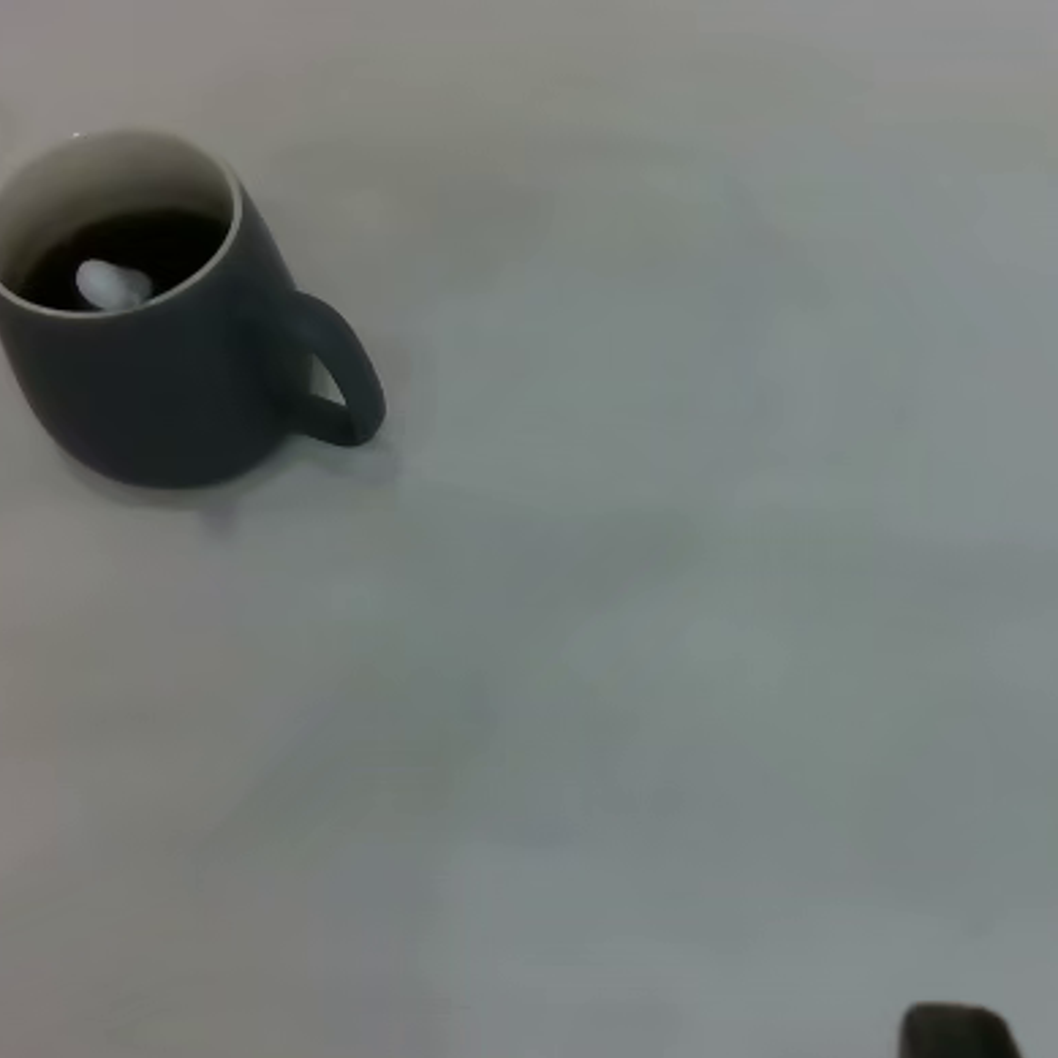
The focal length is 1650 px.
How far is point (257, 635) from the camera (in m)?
0.538
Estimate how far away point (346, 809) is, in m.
0.507
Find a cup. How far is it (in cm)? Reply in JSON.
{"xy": [142, 368], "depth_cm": 51.2}
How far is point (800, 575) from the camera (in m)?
0.551
